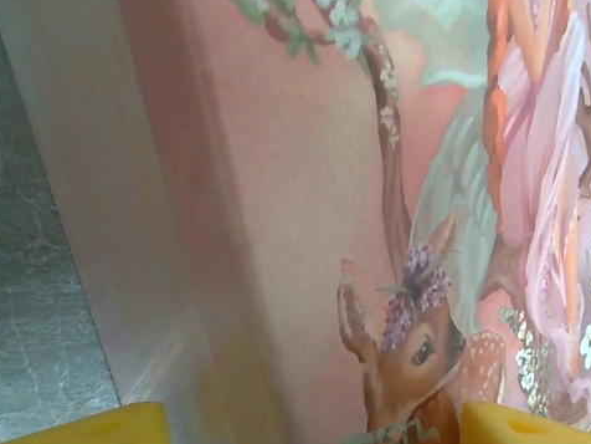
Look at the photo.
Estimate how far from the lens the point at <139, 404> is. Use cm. roughly 8.6 cm
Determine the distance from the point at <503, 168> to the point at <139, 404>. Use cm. roughly 7.9 cm
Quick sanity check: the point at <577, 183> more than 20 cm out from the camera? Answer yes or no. no
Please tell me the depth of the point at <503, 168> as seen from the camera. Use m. roughly 0.090 m
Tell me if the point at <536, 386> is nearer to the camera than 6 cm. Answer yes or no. no
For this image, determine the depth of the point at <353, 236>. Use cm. roughly 6.6 cm
